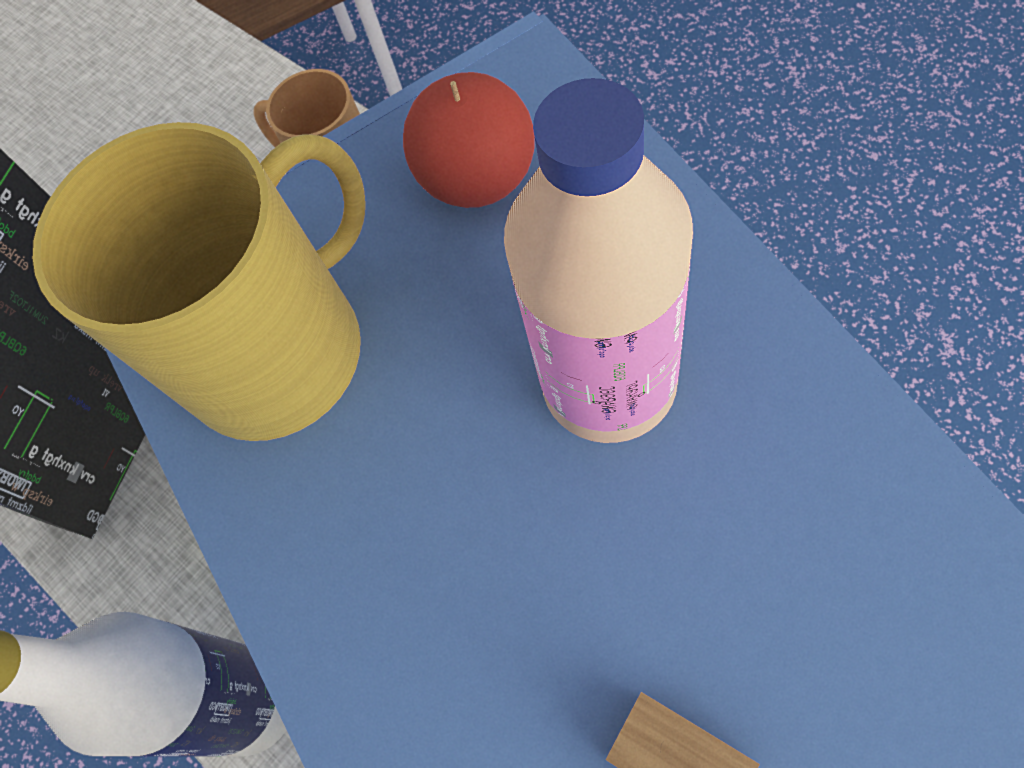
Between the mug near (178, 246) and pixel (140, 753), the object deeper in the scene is pixel (140, 753).
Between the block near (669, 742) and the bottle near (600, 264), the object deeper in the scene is the block.
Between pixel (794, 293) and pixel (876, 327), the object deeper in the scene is pixel (876, 327).
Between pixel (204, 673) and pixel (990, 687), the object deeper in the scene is pixel (204, 673).
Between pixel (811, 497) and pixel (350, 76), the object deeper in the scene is pixel (350, 76).
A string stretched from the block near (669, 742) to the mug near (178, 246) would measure 29.6 centimeters.
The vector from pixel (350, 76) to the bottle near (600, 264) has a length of 192.1 centimeters.
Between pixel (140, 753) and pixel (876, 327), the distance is 144.7 centimeters.
